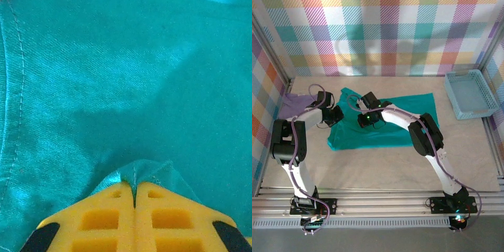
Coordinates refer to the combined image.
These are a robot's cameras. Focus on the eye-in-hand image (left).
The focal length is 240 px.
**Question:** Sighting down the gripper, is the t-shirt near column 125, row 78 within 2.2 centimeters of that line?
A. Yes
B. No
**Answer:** B. No

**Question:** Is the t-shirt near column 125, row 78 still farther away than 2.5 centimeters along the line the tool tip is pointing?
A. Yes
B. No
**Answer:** A. Yes

